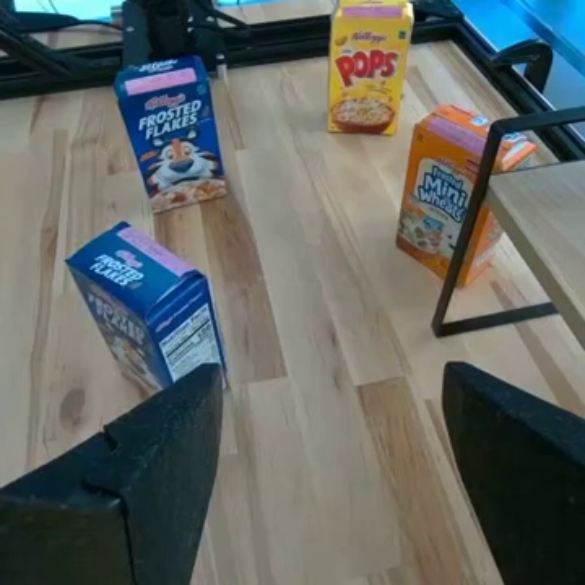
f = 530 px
Based on the hand-eye camera, up or down to aim at the orange box at (450, 132)?
A) down B) up
B
Is the gripper currently to the right of the blue box at (143, 290), so that it must move left?
A) No B) Yes
B
Where's the orange box at (450, 132) relative to the claw, left or right?
A) right B) left
A
